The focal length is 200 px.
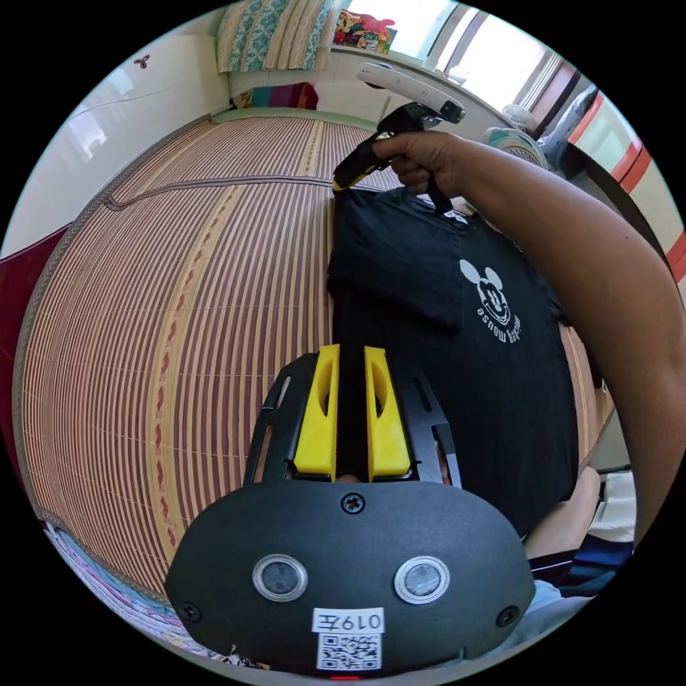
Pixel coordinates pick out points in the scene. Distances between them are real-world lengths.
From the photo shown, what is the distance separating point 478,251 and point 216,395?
1.948ft

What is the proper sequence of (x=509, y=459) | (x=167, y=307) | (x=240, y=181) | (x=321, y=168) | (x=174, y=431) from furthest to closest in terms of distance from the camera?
(x=321, y=168)
(x=240, y=181)
(x=509, y=459)
(x=167, y=307)
(x=174, y=431)

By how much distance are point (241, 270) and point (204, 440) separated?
0.24 meters

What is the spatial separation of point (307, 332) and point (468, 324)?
0.868ft

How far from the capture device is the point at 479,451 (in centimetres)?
24.1

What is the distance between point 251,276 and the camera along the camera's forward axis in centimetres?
26.4

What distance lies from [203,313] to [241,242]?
0.14 m

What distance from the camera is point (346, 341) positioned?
240 millimetres

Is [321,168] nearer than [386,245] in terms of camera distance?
No

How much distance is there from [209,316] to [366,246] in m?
0.27

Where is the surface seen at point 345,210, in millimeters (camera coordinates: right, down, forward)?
(-2, -271, 340)

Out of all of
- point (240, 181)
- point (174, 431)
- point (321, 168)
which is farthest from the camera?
point (321, 168)

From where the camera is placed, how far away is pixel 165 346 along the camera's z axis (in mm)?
205

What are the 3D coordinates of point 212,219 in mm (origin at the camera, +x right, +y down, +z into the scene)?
(-262, -254, 293)

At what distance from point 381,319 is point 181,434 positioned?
0.29 meters

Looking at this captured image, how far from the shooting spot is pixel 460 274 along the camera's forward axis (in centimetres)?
34.6

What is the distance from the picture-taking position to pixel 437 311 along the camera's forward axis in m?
0.30

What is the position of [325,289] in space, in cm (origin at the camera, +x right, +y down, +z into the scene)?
(-3.0, -8.6, 28.2)

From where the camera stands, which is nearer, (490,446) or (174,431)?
(174,431)

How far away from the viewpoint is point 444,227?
0.40 metres

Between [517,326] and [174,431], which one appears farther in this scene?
[517,326]

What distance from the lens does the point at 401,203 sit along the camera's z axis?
395mm

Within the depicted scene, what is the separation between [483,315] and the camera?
32.5 centimetres
